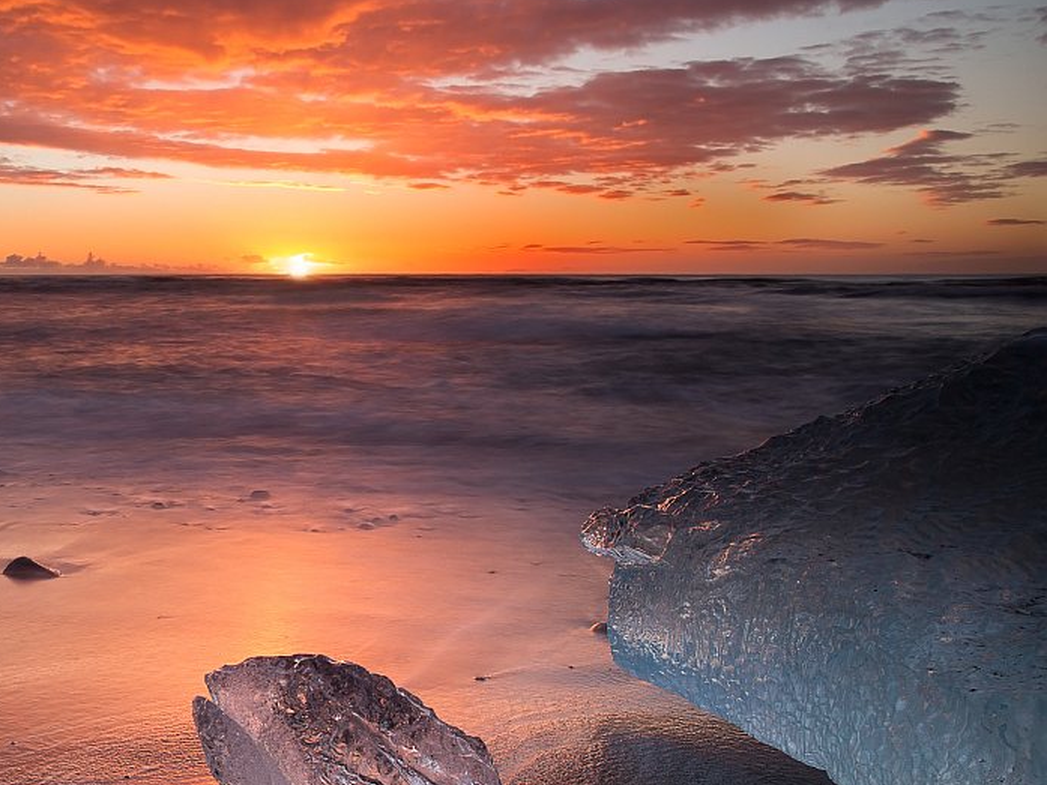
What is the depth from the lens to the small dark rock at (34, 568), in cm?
394.1
